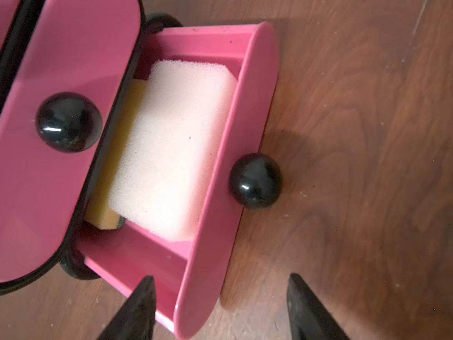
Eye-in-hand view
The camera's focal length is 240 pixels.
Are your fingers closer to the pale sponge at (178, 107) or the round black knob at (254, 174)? round black knob
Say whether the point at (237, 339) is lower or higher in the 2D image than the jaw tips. lower
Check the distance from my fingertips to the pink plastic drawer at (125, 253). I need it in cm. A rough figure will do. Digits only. 11
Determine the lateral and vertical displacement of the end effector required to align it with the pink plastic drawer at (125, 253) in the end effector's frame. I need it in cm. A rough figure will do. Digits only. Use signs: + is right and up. (-7, -5)
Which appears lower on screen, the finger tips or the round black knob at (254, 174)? the finger tips
